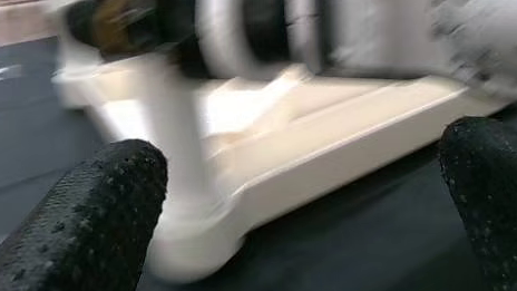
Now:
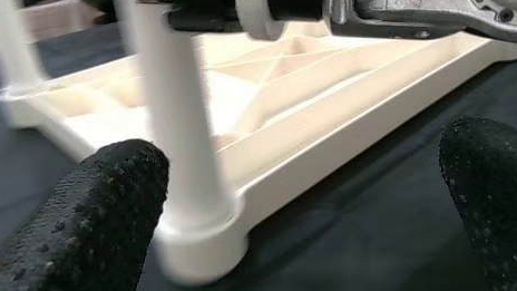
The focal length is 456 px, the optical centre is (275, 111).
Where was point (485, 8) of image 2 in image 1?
moved
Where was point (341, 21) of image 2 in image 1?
moved
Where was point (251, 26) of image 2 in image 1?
moved
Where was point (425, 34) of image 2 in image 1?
moved
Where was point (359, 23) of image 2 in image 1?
moved
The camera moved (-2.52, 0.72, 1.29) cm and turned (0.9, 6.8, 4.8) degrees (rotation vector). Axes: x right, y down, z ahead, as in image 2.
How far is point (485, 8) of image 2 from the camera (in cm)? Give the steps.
In image 1: it moved, so can't triangulate
Depth ≈ 16.0 cm
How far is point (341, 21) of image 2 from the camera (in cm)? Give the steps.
In image 1: it moved, so can't triangulate
Depth ≈ 18.0 cm
